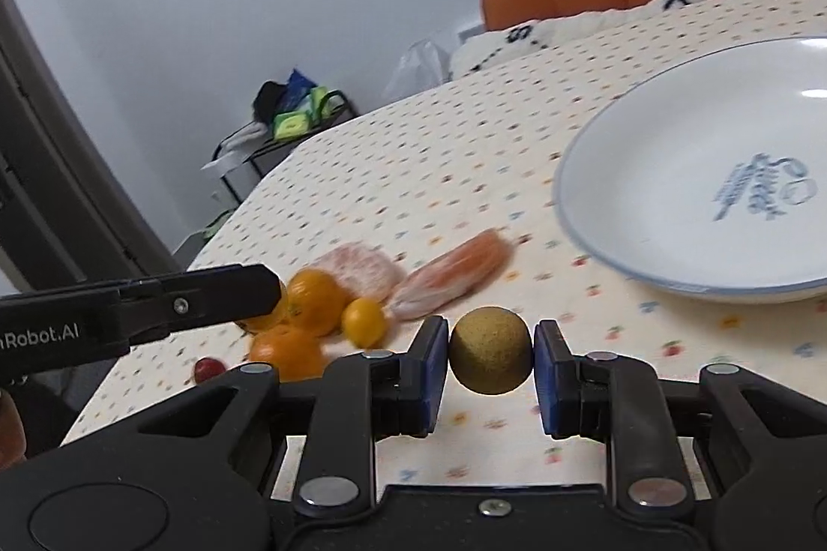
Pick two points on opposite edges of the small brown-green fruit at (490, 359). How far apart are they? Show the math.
True size ≈ 2.1 cm
Edges: (490, 307), (490, 394)
Size in the image = 394 - 307 = 87 px
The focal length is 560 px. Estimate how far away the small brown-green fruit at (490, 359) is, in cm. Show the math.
Depth = focal length * true size / size in the image = 560 * 2.1 / 87 = 13.5 cm
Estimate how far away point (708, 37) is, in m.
0.44
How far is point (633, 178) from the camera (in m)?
0.29
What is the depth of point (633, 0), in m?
0.84
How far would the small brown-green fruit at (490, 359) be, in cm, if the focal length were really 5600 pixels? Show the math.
Depth = focal length * true size / size in the image = 5600 * 2.1 / 87 = 135.2 cm
